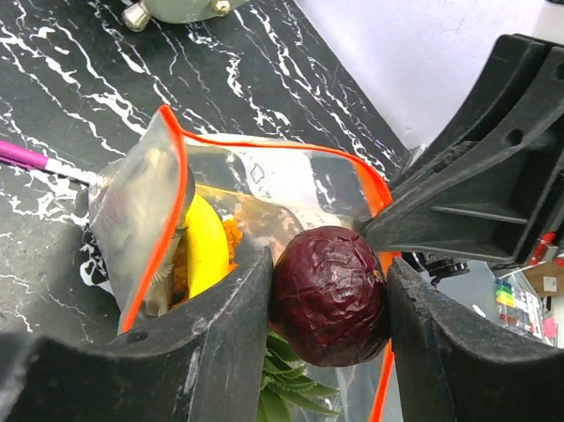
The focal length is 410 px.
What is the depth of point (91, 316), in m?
0.323
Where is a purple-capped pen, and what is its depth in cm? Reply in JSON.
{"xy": [3, 151], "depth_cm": 31.1}
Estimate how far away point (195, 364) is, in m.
0.069
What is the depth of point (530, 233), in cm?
19.5
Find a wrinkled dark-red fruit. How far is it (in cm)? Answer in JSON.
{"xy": [328, 315], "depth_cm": 12.4}
